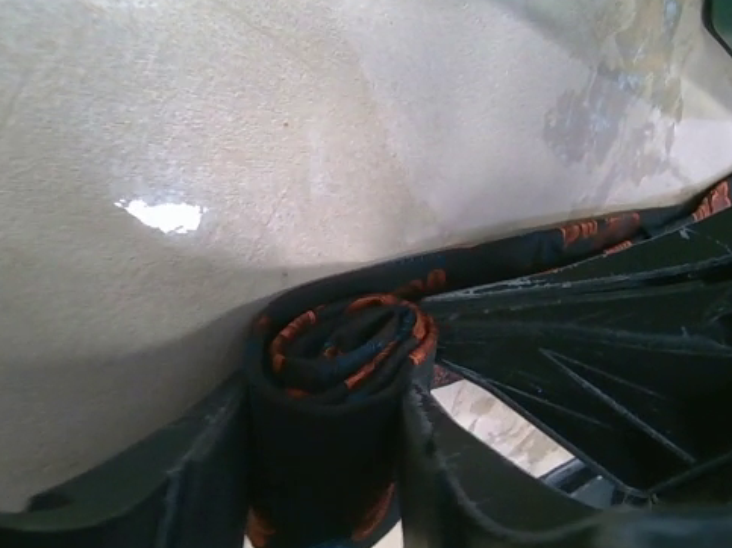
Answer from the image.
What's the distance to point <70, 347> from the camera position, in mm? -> 115
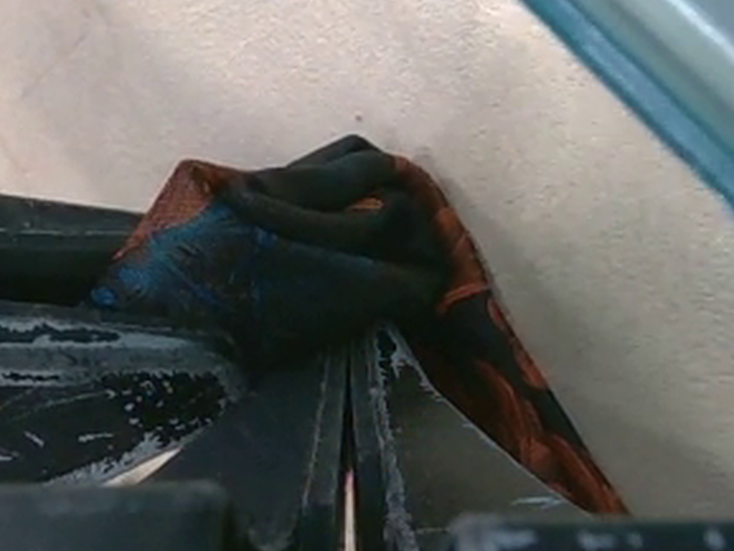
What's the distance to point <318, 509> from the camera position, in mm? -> 76
